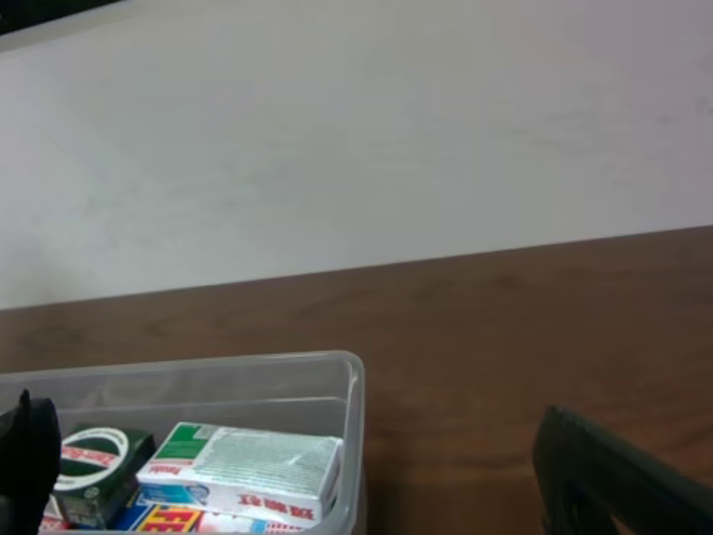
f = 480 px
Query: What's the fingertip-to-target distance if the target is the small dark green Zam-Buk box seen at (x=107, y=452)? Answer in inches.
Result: about 10.9 inches
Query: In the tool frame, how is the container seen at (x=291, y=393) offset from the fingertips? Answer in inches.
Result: 0.1 inches to the left, 5.4 inches down, 7.2 inches forward
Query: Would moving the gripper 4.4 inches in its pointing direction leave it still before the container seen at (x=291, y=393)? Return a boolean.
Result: true
